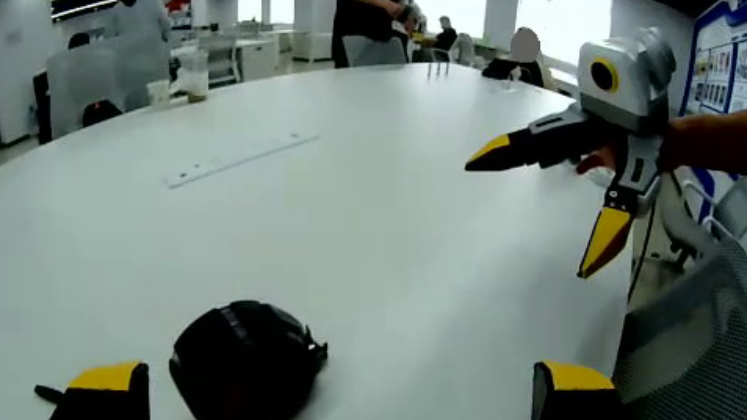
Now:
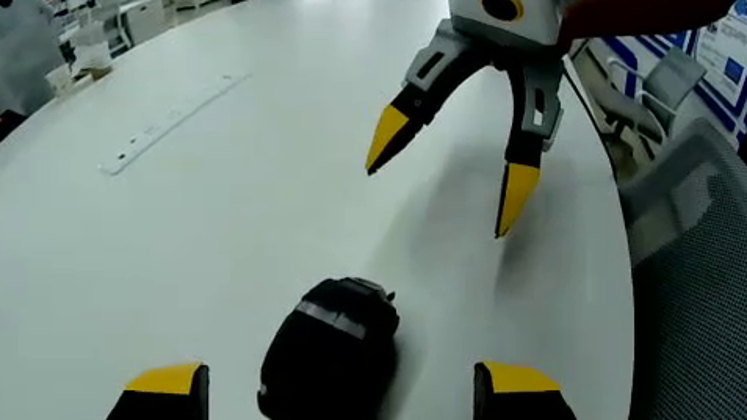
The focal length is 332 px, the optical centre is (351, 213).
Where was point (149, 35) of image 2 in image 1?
[256, 76]
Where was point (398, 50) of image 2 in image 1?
[458, 144]
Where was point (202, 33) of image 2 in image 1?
[295, 89]
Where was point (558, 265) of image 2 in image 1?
[518, 375]
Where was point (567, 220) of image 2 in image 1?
[552, 333]
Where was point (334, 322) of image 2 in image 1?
[235, 327]
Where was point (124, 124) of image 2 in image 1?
[197, 149]
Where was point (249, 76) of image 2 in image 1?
[315, 139]
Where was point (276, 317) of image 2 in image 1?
hidden
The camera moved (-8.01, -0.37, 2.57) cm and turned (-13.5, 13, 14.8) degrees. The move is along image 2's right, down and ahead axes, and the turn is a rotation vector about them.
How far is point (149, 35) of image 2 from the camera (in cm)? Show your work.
Same point in image 1: (256, 76)
Lens distortion: too large to triangulate
Depth ≈ 256.9 cm
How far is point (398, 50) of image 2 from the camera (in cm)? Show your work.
Same point in image 1: (458, 144)
Lens distortion: too large to triangulate
Depth ≈ 59.7 cm
